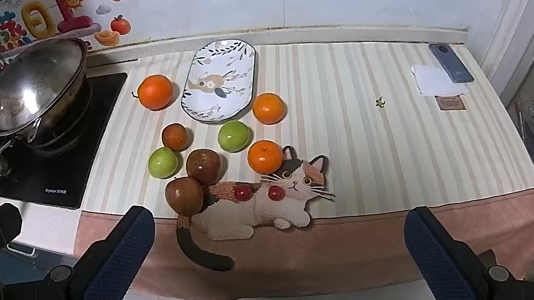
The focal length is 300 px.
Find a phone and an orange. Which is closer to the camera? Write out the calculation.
Phone: pixel (452, 65), depth: about 71.0 cm
Orange: pixel (269, 109), depth: about 60.8 cm
Depths: 60.8 < 71.0
Closer to the camera: orange
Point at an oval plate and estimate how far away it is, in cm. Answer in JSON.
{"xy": [220, 80], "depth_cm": 70.0}
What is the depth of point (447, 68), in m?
0.702
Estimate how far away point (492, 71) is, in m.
0.721
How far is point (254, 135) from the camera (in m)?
0.606
